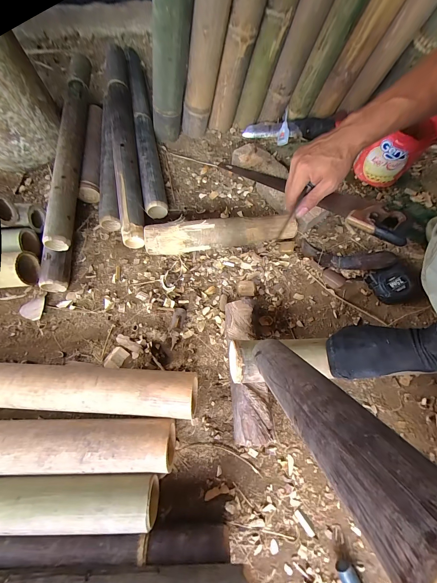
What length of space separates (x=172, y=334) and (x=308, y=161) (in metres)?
0.418

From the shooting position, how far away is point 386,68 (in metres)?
0.680

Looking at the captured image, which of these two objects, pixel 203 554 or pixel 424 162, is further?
pixel 424 162

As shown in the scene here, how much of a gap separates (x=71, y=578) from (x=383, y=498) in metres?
0.459

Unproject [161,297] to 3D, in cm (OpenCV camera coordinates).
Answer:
(-13.4, 1.3, 58.9)

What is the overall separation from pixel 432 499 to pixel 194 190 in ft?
2.347

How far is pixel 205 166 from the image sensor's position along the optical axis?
28.20 inches

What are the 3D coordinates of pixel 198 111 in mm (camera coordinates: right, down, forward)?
(-55, -489, 673)

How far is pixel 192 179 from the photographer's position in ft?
2.312

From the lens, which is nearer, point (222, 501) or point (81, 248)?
point (222, 501)

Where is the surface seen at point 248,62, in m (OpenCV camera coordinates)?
(0.074, -0.561, 0.608)

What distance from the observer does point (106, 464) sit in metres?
0.403

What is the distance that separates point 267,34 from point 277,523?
1000mm

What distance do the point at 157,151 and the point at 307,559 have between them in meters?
0.963

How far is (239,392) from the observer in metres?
0.470

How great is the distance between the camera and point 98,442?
0.407 meters

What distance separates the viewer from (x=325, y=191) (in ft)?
1.186

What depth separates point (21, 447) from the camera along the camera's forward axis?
40.6 cm

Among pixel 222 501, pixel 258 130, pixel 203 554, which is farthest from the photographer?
pixel 258 130

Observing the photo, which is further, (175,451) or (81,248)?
(81,248)

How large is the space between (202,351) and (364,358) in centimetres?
31.0

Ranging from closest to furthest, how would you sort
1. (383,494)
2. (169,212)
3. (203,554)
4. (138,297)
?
(383,494) → (203,554) → (138,297) → (169,212)

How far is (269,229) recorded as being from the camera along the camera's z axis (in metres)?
0.588
